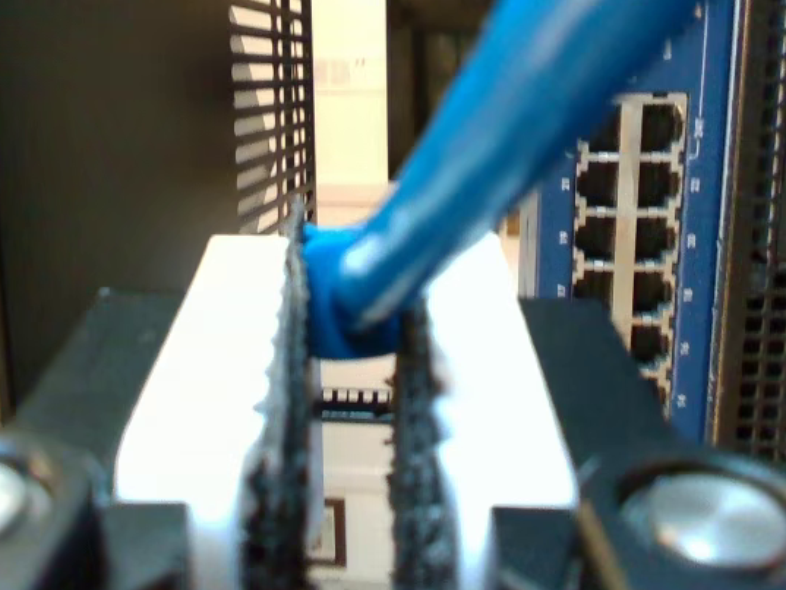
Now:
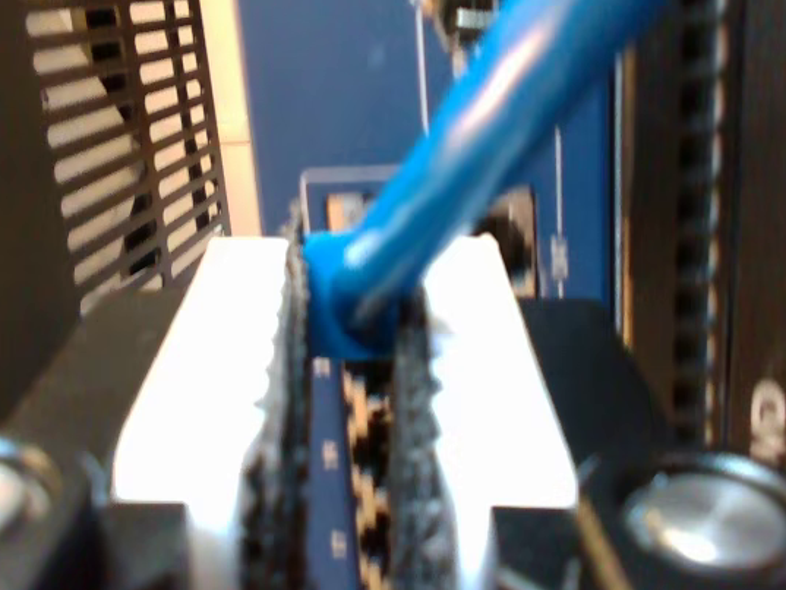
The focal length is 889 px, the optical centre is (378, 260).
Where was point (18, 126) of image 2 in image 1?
[216, 116]
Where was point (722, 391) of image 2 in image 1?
[779, 187]
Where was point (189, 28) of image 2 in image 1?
[301, 66]
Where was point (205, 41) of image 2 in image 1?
[313, 82]
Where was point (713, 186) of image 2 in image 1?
[780, 84]
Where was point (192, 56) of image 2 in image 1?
[301, 89]
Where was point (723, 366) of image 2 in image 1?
[780, 174]
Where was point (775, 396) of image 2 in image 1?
out of view
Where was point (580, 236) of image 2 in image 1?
[709, 116]
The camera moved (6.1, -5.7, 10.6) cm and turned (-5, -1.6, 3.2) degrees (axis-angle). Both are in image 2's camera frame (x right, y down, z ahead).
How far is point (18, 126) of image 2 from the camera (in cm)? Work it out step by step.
Match in image 1: (216, 116)
Lens distortion: small
Corrected for the turn = (216, 116) rotated by (5, 1.6, -3.2) degrees = (229, 45)
Parallax in x = 229 − 18 = 211 px
Pixels from centre = 229 − 378 = -149 px
Depth = (focal length × move right − pixels from centre × move ahead) / parallax = (889 × 6.1 − (-149) × 10.6) / 211 = (5422.9 − (-1579.4)) / 211 = 7002.3 / 211 = 33.2 cm
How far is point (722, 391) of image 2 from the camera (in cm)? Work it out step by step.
Match in image 1: (779, 187)
Lens distortion: small
Corrected for the turn = (779, 187) rotated by (5, 1.6, -3.2) degrees = (807, 83)
Parallax in y = 83 − 391 = -308 px
Pixels from centre = 83 − 260 = -177 px
Depth = (focal length × move down − pixels from centre × move ahead) / parallax = (889 × (-5.7) − (-177) × 10.6) / (-308) = (-5067.3 − (-1876.2)) / (-308) = -3191.1 / (-308) = 10.4 cm
